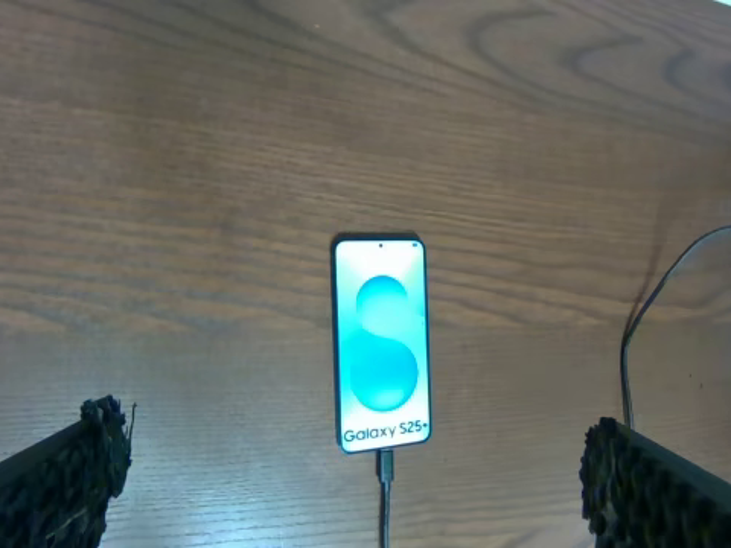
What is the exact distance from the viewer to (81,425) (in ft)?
0.28

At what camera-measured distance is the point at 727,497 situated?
2.60 inches

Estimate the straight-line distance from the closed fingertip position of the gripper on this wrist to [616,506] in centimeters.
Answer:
4.9

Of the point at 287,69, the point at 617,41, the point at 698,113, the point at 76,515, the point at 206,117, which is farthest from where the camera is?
the point at 698,113

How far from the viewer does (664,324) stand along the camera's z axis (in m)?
0.50

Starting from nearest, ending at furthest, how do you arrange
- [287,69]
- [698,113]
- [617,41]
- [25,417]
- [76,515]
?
[76,515] → [25,417] → [287,69] → [617,41] → [698,113]

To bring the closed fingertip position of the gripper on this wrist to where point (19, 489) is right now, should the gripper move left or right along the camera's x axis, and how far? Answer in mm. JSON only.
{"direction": "left", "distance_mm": 47}

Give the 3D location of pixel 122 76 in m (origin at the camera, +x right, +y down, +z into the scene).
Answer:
(-0.159, -0.129, 0.318)

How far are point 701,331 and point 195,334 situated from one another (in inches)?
19.73

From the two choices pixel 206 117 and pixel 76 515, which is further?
pixel 206 117

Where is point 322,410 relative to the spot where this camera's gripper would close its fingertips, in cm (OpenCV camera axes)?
(-2.9, 6.6, 26.6)

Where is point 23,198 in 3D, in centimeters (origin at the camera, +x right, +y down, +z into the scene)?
(-20.9, -4.6, 29.5)

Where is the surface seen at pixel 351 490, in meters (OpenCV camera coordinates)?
(-0.011, 0.162, 0.367)

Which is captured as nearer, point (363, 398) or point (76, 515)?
point (76, 515)

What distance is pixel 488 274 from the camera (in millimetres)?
420

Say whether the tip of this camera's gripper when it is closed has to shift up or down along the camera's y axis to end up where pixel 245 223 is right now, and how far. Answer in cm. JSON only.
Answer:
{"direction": "up", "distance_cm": 7.0}

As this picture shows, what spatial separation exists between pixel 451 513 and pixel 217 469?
0.19 metres

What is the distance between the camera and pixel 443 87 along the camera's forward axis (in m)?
0.41

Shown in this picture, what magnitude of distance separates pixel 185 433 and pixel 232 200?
160 mm

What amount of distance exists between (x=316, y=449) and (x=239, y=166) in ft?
0.69

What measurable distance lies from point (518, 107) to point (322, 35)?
0.18 meters

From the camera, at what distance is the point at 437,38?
410 millimetres

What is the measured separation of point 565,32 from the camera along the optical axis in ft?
1.52

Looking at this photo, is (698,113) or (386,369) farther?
(698,113)

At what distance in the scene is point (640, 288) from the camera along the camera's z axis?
488 millimetres

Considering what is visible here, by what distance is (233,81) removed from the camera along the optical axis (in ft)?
1.13

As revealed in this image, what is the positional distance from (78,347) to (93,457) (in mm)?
250
